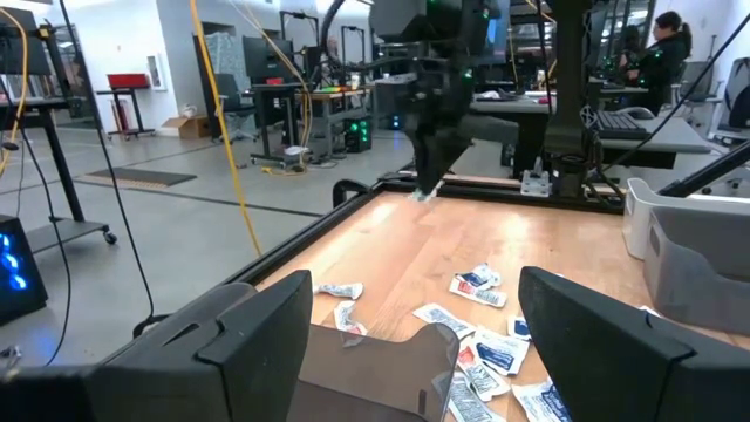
How far off is the white packet located at [434, 314] from the fingertips in each gripper direction (centimeters)? Round it. Don't use digits. -> Right by five centimetres, down by eighteen centimetres and forward by twenty-four centimetres
